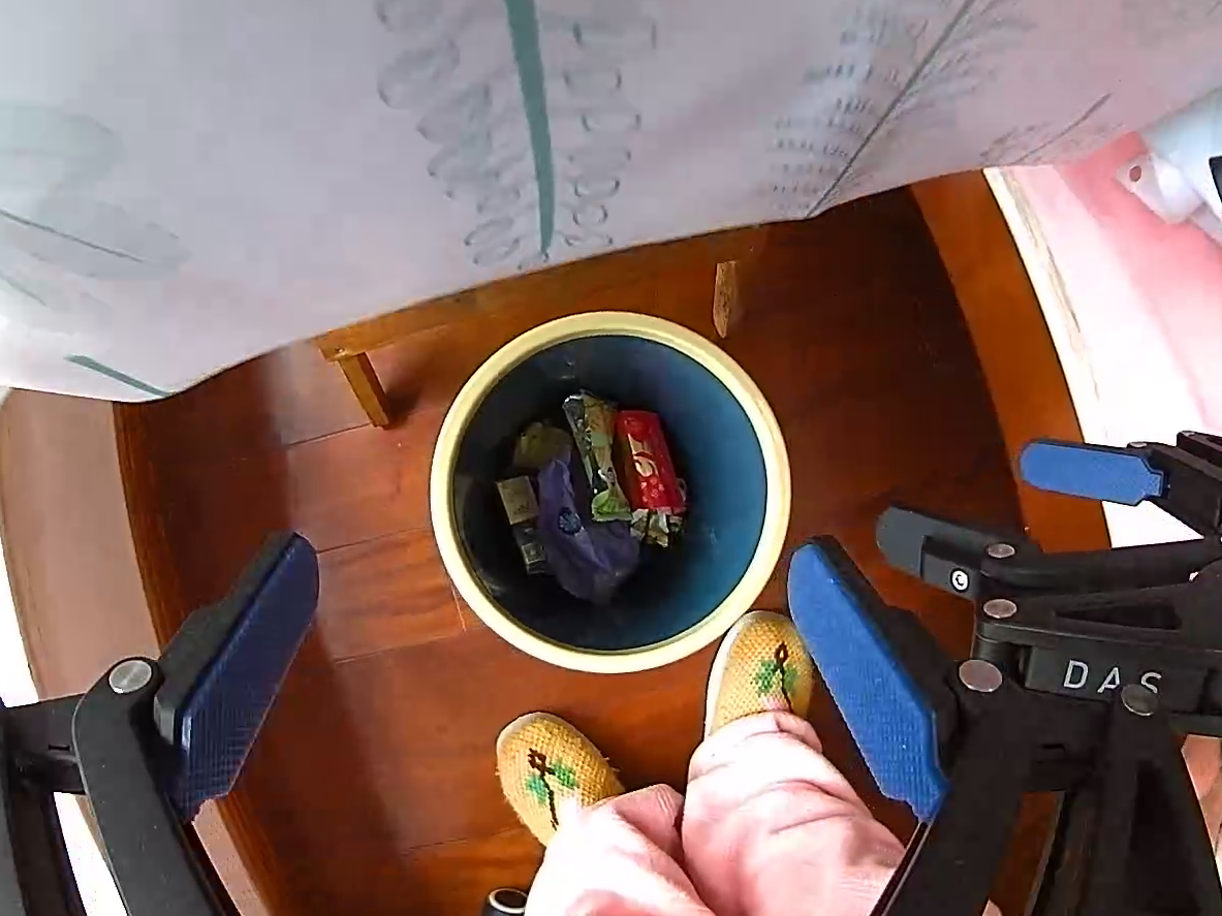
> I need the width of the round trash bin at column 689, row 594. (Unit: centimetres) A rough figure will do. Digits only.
23
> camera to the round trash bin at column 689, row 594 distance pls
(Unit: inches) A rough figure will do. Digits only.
17
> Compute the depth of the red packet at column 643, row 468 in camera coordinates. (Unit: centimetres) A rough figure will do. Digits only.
53
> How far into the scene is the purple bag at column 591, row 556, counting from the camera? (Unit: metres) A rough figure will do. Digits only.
0.51
